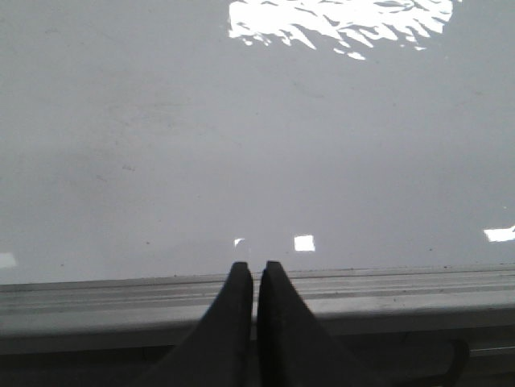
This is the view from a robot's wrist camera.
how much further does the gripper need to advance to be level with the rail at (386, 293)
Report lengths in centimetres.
approximately 5.2 cm
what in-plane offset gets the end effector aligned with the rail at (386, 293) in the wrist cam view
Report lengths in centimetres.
right 5.9 cm, down 4.0 cm
